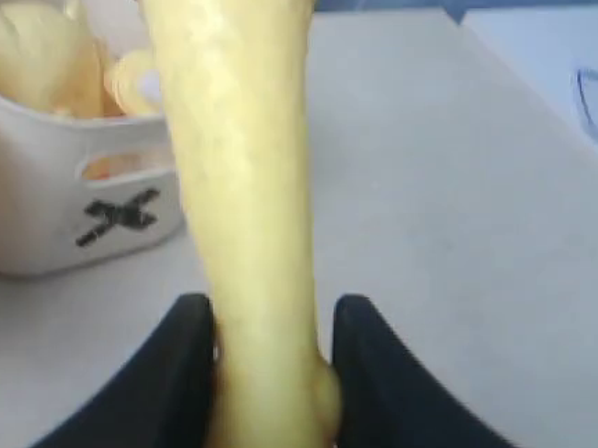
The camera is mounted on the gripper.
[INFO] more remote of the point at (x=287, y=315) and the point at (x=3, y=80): the point at (x=3, y=80)
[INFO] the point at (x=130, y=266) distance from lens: 456 mm
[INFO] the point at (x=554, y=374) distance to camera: 560 mm
